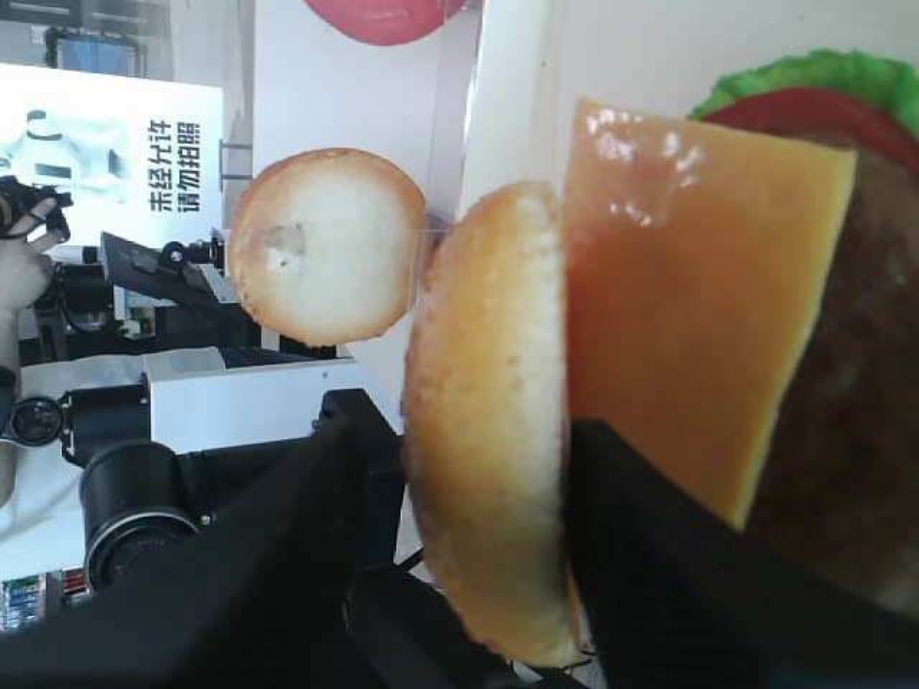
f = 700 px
Forward distance along the approach axis, fingertips to the cheese at pixel (704,226)?
24 millimetres along the approach axis.
I need to point straight at the cheese at pixel (704,226). How much left/right, how much up/down?
It needs 46 millimetres right and 37 millimetres up.
